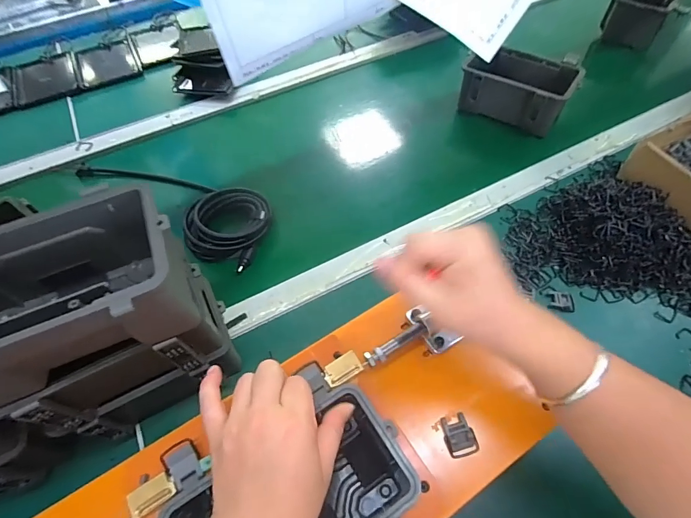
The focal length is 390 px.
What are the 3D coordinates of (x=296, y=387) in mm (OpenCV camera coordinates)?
(-35, 92, 278)

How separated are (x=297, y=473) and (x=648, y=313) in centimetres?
45.8

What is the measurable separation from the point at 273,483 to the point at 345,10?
33.2 cm

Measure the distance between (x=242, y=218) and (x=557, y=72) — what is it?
55.6 cm

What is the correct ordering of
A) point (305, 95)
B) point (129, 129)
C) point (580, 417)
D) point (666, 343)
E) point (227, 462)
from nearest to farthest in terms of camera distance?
point (227, 462)
point (580, 417)
point (666, 343)
point (129, 129)
point (305, 95)

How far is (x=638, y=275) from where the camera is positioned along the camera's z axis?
47.7 cm

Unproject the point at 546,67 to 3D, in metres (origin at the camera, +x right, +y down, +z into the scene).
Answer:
(0.331, -0.315, 0.636)

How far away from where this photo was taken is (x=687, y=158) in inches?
21.78

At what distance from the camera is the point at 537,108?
1.960 feet

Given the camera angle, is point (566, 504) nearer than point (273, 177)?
Yes

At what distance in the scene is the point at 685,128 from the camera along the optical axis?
0.570 meters

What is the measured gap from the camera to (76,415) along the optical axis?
12.74 inches

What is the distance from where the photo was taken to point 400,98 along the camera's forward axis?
0.806 meters

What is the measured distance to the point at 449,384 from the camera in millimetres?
356

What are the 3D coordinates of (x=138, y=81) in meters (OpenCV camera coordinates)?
(-0.425, -0.364, 0.795)

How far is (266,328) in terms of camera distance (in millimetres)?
546

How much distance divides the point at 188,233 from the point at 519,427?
458 mm

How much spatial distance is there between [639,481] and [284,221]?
75.3 cm

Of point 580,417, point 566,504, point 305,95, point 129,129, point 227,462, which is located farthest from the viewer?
point 305,95

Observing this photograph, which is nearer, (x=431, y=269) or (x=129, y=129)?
(x=431, y=269)

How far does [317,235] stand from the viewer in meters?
0.918

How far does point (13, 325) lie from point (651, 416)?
1.358ft
